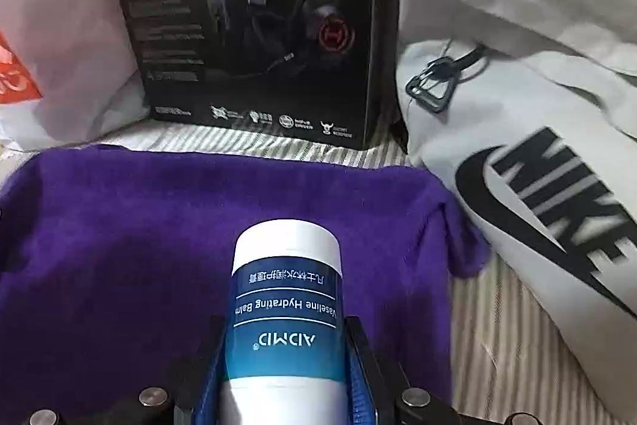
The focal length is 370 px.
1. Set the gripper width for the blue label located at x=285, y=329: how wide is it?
around 3.1 cm
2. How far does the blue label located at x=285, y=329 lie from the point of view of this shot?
around 9.1 cm
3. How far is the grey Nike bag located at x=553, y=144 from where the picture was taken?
around 14.4 cm
